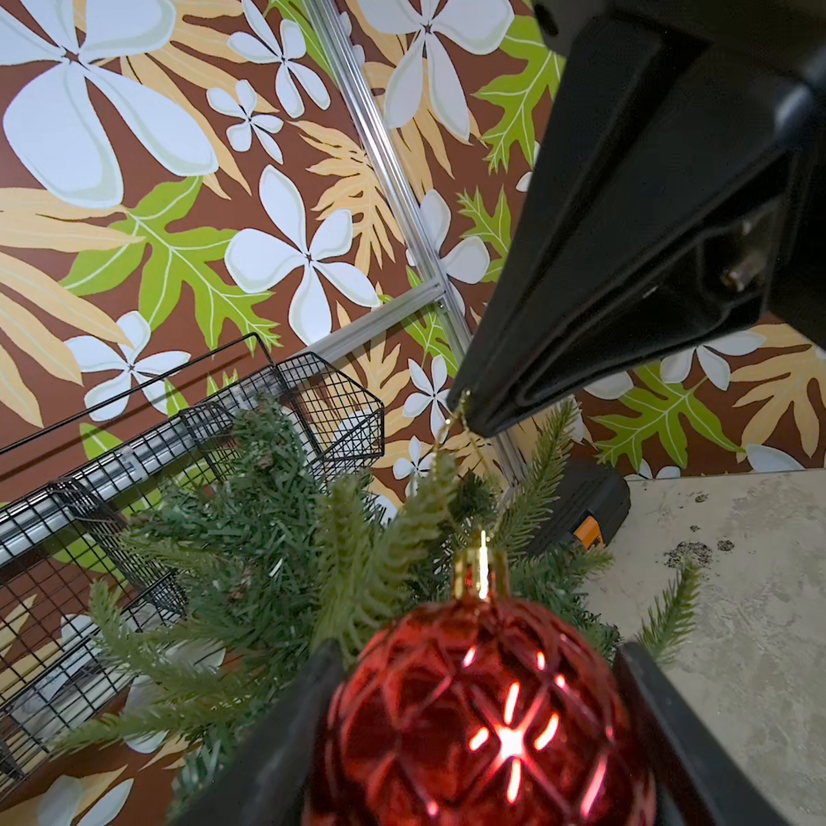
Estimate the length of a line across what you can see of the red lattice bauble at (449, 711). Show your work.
Physical span ≈ 4.5 cm
Edge pixels: (328, 711), (626, 711)
Apparent span = 626 − 328 = 298 px
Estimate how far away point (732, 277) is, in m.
0.104
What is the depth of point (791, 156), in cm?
7.2
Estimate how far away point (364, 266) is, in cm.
71.6
